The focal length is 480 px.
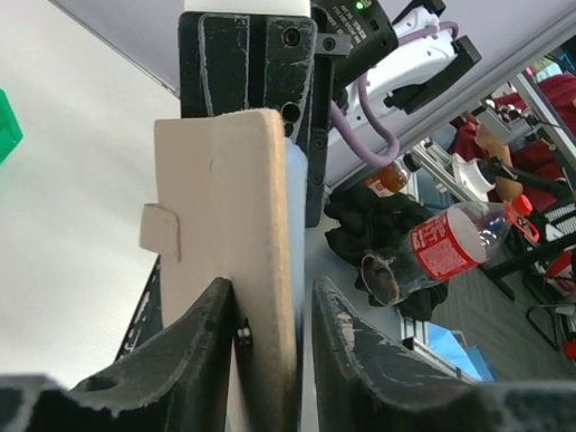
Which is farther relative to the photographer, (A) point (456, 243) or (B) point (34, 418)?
(A) point (456, 243)

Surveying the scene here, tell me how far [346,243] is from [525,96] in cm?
48.3

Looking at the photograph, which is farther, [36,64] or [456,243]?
[456,243]

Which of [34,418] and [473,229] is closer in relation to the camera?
[34,418]

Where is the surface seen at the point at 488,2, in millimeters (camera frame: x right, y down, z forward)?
(311, -331, 754)

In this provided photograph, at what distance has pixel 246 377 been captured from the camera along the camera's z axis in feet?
0.423

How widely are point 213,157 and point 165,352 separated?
74 mm

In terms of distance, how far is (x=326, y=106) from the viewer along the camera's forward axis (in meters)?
0.246

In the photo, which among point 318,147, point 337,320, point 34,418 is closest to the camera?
point 34,418

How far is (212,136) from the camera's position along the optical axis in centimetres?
14.5

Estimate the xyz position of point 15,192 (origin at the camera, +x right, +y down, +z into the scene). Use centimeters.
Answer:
(-32.1, -2.8, 55.7)

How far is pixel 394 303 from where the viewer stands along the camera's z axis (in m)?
0.918

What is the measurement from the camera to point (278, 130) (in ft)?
0.390

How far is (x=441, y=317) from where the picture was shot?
2.869m

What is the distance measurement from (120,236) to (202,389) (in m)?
0.579

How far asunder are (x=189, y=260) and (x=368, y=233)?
2.587 feet

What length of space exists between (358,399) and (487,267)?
399.7cm

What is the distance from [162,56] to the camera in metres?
0.879

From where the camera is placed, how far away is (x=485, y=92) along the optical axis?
837 millimetres

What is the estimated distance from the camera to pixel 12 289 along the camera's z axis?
50.2 centimetres

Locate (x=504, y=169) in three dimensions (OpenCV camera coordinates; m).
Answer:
(0.660, -0.143, 1.485)

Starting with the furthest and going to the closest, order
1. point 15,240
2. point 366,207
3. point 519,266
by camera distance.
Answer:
point 519,266
point 366,207
point 15,240

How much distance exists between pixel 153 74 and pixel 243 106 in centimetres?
70.0
